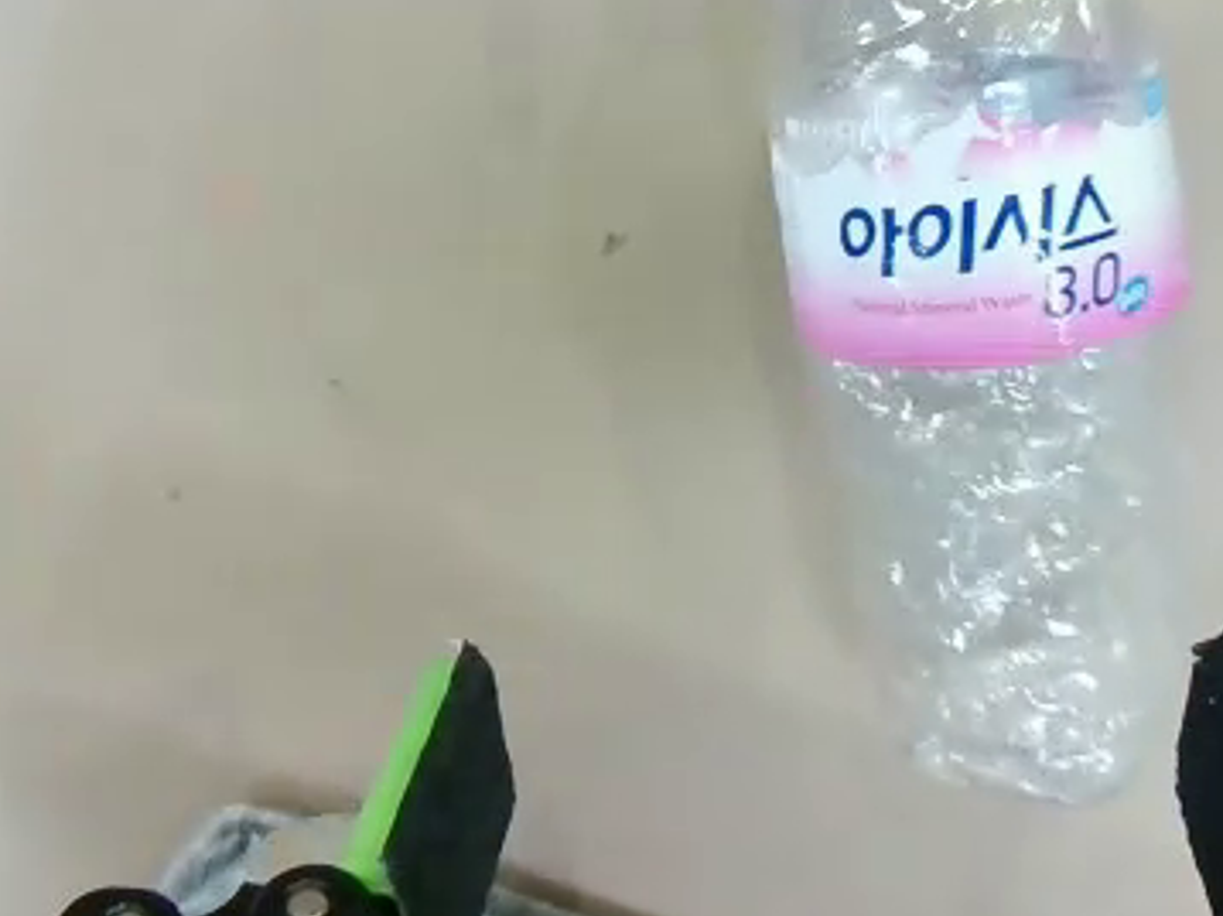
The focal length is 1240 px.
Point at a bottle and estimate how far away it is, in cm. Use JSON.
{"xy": [975, 169], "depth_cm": 15.0}
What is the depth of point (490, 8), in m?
0.191
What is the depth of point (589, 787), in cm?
24.0
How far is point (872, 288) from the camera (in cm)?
16.1
